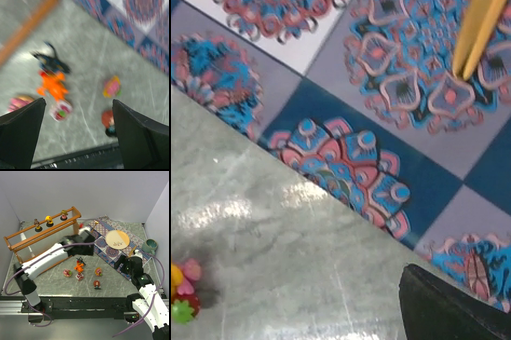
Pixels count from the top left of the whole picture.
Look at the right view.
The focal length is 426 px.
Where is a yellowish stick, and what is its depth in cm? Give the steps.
Position in the image: (481, 13)
Opposite edges: (466, 10), (497, 24)
Size in the image = √((497 − 466)² + (24 − 10)²) = 34 px
True size ≈ 1.8 cm
Distance from the camera = focal length × true size ÷ size in the image = 426 × 1.8 ÷ 34 = 22.6 cm
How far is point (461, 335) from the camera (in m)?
0.094
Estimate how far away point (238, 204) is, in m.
0.288
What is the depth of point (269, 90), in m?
0.274
